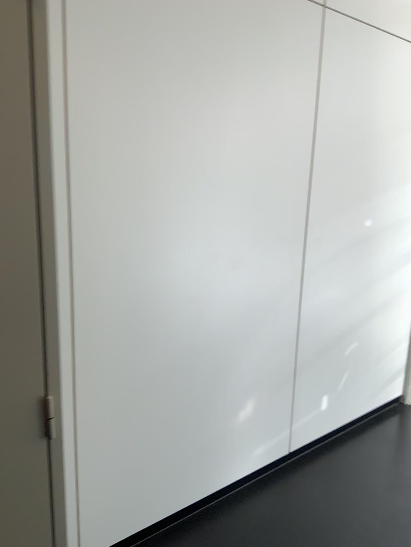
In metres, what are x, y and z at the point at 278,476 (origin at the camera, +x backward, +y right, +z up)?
(-2.24, 0.35, -1.00)

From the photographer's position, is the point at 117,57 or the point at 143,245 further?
the point at 143,245

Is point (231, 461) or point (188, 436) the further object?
point (231, 461)

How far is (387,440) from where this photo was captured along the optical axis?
8.48ft

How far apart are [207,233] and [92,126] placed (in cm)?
58

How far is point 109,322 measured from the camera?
153 centimetres

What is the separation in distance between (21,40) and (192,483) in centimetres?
176

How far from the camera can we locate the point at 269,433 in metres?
2.22

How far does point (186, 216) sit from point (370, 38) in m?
1.32

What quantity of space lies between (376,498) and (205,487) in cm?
80

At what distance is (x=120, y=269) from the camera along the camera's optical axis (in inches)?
60.0

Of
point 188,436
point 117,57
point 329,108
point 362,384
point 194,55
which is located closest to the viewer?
point 117,57

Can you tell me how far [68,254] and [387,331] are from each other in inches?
81.0

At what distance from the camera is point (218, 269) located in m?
1.80

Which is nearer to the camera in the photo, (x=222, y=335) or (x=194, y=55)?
(x=194, y=55)

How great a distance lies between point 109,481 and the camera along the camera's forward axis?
5.41 feet

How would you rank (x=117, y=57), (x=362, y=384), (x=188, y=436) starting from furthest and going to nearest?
1. (x=362, y=384)
2. (x=188, y=436)
3. (x=117, y=57)

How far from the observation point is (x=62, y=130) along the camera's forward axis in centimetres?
131

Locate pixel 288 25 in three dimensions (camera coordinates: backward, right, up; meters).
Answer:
(-1.81, 0.33, 0.98)

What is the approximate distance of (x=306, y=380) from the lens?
2.34m

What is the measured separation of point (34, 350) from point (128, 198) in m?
0.75

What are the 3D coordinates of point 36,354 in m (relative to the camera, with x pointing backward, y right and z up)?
(-0.86, -0.32, -0.16)

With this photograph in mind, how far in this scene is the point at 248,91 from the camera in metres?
1.74
